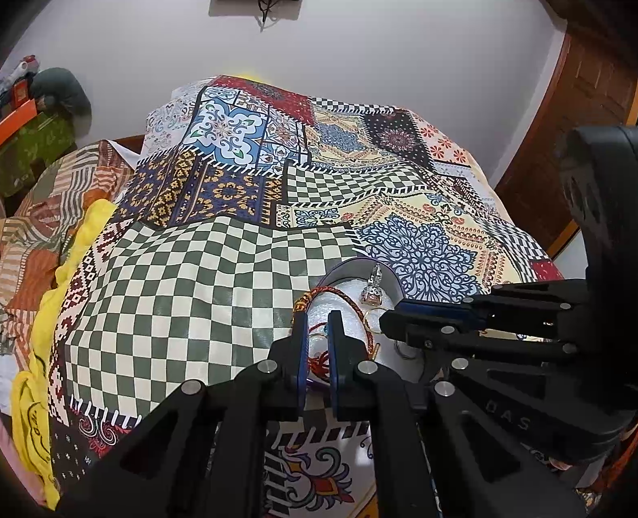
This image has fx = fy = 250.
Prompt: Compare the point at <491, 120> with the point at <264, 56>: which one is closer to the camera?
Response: The point at <264, 56>.

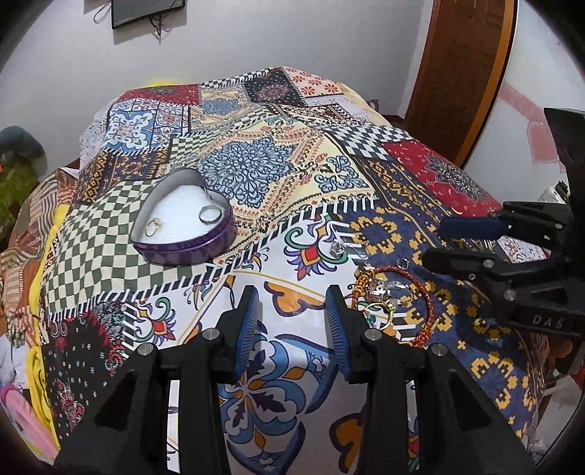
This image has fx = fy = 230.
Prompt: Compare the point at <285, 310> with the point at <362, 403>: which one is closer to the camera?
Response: The point at <362, 403>.

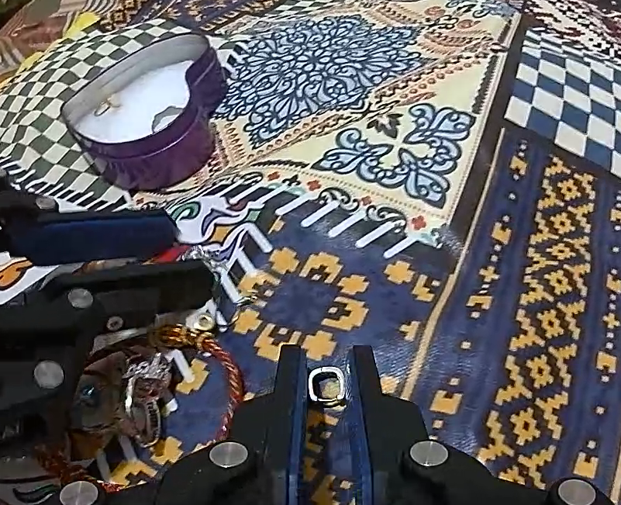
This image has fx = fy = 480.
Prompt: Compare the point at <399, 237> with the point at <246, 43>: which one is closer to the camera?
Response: The point at <399, 237>.

